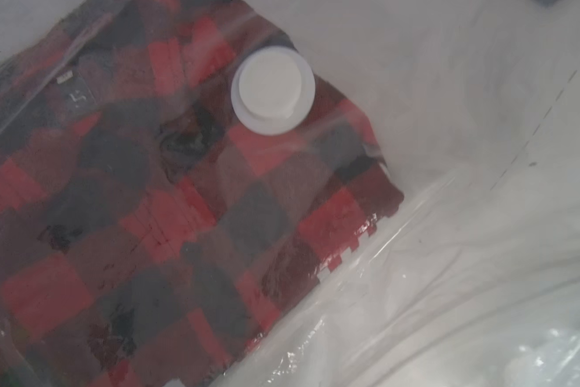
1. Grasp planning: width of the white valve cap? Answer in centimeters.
5.0
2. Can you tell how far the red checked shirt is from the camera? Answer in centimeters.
17.5
